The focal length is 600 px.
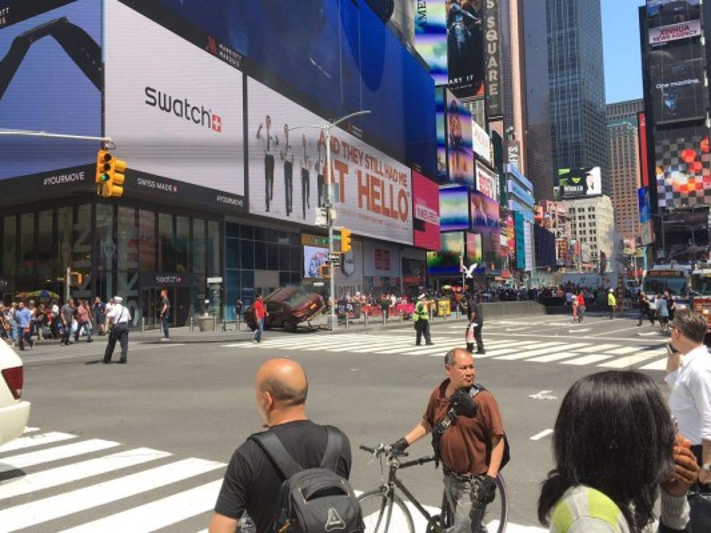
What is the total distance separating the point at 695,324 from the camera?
3987mm

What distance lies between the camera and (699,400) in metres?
3.74

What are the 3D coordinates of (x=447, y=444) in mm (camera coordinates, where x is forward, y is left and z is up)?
(3863, -597, -1154)

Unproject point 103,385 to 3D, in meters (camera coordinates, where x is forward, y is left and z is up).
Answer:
(12.85, 5.36, -2.54)

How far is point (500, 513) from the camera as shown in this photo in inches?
180

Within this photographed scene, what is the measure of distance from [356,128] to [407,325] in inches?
1178

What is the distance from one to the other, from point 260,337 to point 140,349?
4556mm

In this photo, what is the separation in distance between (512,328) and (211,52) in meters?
24.4

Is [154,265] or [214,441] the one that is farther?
[154,265]

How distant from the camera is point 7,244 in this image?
34.9 metres

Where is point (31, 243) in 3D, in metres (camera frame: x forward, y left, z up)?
(33.64, 18.01, 1.30)

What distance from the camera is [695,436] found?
3759mm

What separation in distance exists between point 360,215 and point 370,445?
161 feet

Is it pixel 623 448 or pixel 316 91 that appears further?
pixel 316 91

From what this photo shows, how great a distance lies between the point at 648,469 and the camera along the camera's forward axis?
1.87m

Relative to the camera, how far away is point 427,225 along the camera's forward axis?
2907 inches

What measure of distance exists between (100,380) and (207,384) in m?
2.73

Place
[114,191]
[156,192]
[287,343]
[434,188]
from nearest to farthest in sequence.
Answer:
[114,191] → [287,343] → [156,192] → [434,188]

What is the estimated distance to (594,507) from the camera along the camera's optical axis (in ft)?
5.66

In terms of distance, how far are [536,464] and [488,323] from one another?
31.3 m

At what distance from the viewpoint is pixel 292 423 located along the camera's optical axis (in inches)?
96.7

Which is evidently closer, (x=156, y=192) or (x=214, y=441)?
(x=214, y=441)

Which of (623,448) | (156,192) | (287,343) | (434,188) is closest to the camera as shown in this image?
(623,448)
